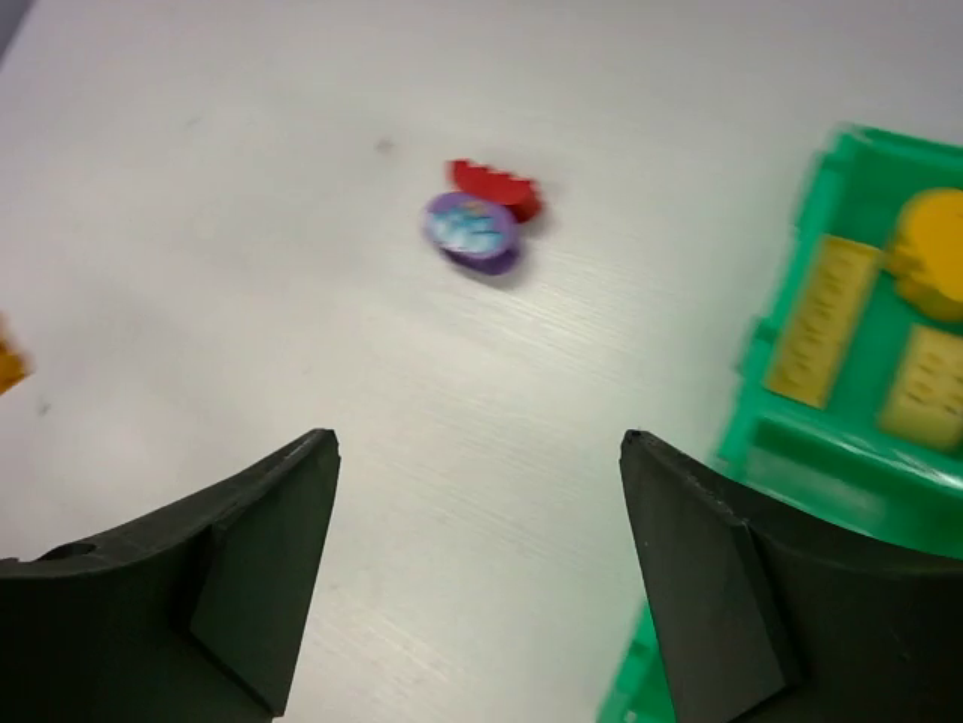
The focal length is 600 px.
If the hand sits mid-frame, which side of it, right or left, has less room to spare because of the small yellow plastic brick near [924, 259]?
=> right
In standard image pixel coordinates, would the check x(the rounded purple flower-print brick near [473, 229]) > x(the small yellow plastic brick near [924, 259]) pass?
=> no
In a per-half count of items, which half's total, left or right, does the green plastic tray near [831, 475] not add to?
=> left
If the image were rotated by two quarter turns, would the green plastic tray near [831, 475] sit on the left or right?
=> left
